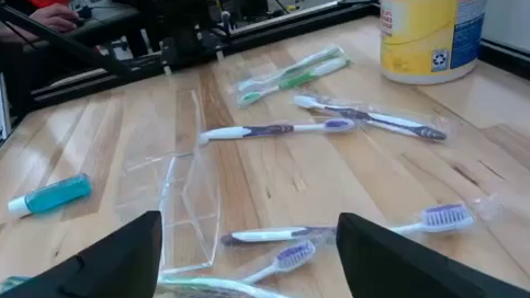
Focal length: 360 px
gripper advance needed to reach the brushes at pixel (248,295): 10.2 centimeters
